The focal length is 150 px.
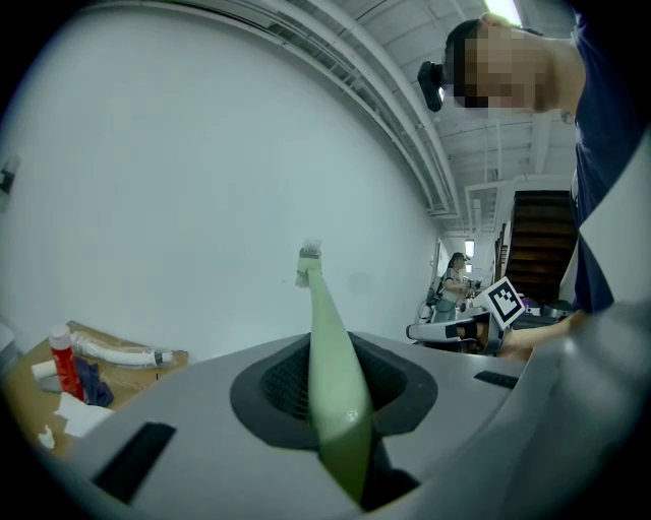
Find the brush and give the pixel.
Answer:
[331,371]

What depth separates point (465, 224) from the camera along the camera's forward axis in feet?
7.79

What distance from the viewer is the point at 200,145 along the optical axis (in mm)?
445

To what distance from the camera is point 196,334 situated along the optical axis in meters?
0.48

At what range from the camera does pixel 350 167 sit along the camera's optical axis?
999 mm

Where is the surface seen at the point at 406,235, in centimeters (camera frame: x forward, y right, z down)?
(160.3, 90.2, -27.0)

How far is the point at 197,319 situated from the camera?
0.49 m

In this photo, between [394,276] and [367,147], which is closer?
[367,147]

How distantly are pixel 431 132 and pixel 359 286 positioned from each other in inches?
58.41

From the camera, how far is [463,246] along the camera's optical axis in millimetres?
3284

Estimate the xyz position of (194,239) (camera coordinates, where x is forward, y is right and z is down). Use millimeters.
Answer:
(484, -503, -77)

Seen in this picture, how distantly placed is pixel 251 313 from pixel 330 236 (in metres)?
0.59

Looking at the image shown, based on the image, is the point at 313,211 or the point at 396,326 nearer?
the point at 313,211

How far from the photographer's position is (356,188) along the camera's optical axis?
104.1cm

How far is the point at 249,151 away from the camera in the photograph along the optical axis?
582mm

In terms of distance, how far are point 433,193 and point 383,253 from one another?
149.8 cm

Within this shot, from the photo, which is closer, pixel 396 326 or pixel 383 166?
pixel 383 166

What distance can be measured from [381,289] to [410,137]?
144.9 centimetres
